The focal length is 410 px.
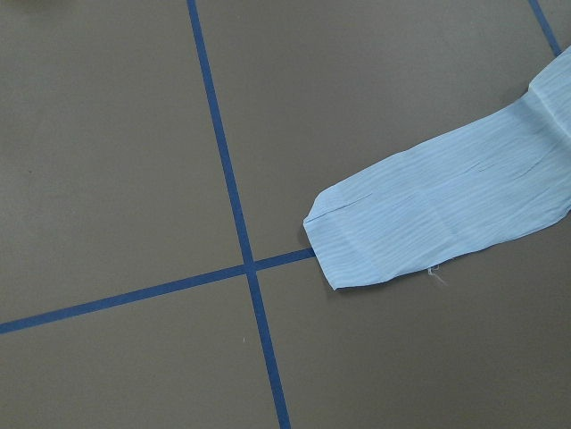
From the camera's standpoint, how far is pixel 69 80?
47.4 centimetres

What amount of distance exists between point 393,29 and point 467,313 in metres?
0.328

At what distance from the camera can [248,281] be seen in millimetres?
416

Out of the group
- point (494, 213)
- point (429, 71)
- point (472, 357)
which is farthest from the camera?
point (429, 71)

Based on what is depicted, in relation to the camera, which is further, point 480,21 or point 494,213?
point 480,21

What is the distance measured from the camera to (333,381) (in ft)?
1.285

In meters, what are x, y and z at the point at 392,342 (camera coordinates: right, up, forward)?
(0.102, -0.121, 0.400)

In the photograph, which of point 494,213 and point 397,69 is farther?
point 397,69

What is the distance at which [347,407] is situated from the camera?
0.386 metres

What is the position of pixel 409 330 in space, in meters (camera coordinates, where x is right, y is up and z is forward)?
(0.120, -0.110, 0.403)

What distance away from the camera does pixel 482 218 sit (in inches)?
16.83

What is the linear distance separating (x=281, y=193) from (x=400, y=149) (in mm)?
138

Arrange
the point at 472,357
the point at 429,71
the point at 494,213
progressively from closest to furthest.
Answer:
the point at 472,357, the point at 494,213, the point at 429,71

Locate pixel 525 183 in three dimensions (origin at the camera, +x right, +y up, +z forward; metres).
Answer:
(0.252, 0.035, 0.437)

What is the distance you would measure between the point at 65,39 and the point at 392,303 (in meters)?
0.475

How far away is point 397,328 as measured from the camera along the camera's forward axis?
0.403 metres

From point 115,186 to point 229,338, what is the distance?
20.0 cm

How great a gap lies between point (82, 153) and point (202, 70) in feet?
0.532

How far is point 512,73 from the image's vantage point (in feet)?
1.547

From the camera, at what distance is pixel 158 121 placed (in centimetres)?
46.0

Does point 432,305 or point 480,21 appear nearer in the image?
point 432,305

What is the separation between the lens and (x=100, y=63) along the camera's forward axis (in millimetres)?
479

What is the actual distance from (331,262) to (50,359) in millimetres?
288
